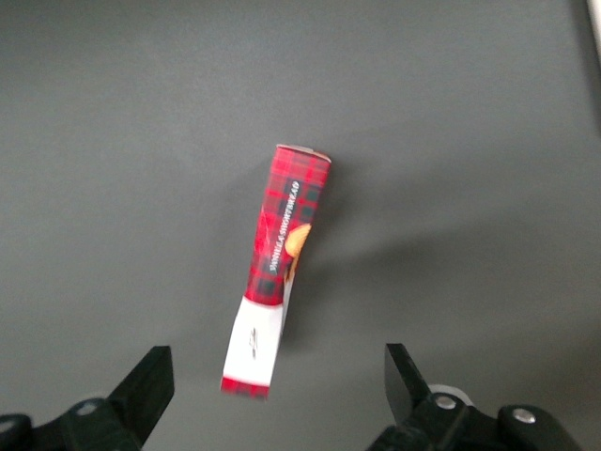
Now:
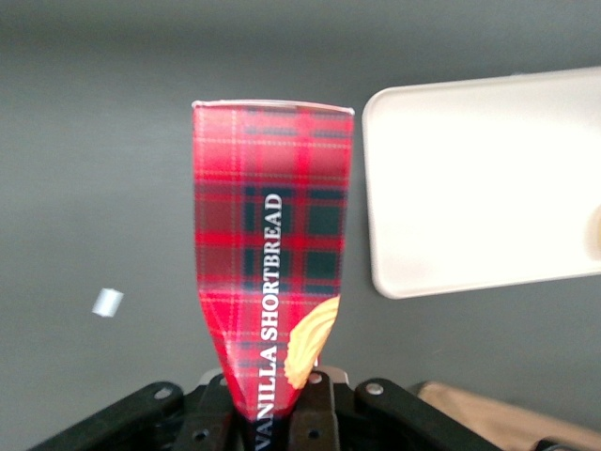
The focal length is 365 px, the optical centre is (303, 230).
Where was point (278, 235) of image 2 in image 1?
moved
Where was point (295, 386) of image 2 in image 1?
moved
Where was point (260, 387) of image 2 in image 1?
moved
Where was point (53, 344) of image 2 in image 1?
[232, 310]
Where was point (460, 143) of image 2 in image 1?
out of view
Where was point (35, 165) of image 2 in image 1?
[159, 97]
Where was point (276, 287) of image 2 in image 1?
moved
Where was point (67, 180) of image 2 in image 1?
[198, 105]
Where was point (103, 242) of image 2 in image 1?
[258, 171]
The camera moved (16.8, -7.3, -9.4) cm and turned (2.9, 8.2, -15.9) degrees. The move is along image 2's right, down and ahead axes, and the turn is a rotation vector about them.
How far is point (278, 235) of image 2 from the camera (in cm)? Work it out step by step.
Match in image 1: it moved, so can't triangulate
Depth by eye ≈ 8.8 cm
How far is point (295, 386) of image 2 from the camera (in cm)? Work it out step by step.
Match in image 1: it moved, so can't triangulate
Depth by eye ≈ 9.4 cm
